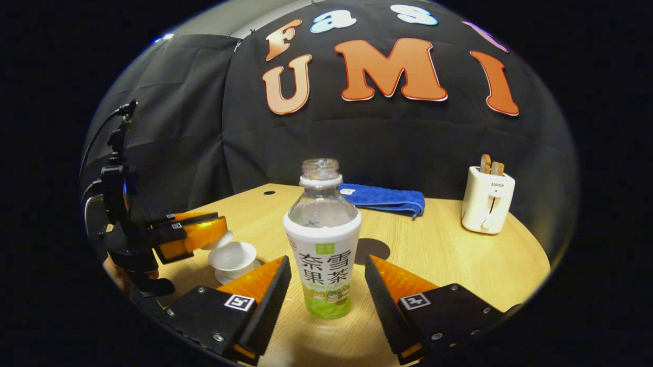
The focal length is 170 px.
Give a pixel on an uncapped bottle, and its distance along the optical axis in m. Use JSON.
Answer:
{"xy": [324, 245], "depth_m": 0.100}

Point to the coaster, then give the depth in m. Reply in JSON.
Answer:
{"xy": [374, 249], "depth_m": 0.279}

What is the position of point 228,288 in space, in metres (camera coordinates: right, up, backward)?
(-0.066, -0.080, -0.077)

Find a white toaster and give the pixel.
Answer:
[486,206]

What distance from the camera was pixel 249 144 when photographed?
28.66 inches

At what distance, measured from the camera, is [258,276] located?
101mm

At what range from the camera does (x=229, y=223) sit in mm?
405

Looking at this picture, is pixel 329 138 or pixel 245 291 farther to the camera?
pixel 329 138

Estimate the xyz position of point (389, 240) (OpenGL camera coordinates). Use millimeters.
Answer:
(125, -129, -302)

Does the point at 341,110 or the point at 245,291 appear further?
the point at 341,110

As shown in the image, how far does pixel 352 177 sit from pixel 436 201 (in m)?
0.301

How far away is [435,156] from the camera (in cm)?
41.0

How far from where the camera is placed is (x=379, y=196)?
45.6 centimetres

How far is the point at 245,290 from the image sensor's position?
79 mm

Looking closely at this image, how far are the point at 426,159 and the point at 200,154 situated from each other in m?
1.043

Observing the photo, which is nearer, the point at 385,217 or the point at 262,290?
the point at 262,290

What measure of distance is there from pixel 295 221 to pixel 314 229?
1.5cm

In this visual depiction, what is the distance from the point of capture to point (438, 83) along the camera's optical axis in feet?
1.013

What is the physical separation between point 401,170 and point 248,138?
692mm

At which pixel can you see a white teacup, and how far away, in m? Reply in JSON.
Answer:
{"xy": [234, 255], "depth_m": 0.215}

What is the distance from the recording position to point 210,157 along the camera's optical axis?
747 mm
